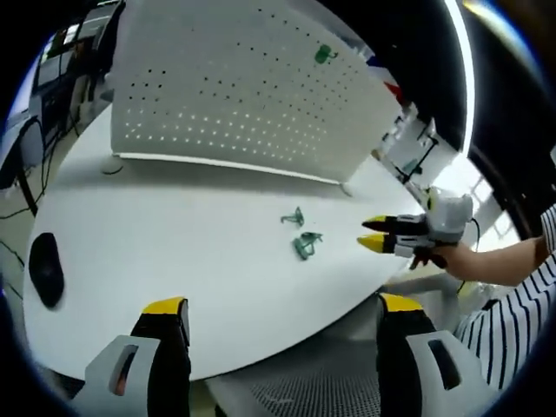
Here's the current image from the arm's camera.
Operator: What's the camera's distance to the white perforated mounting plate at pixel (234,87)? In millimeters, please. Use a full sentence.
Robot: Looking through the camera, the white perforated mounting plate at pixel (234,87) is about 268 mm away.
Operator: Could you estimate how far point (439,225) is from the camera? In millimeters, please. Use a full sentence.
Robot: The range from the camera to point (439,225) is 188 mm.
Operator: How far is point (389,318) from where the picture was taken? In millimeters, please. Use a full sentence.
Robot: Seen from the camera, point (389,318) lies at a depth of 68 mm.
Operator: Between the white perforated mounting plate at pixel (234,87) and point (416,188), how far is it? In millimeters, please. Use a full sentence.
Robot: The white perforated mounting plate at pixel (234,87) lies at a distance from point (416,188) of about 3354 mm.
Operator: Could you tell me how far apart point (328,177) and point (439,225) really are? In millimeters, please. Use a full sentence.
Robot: The distance of point (328,177) from point (439,225) is about 431 mm.
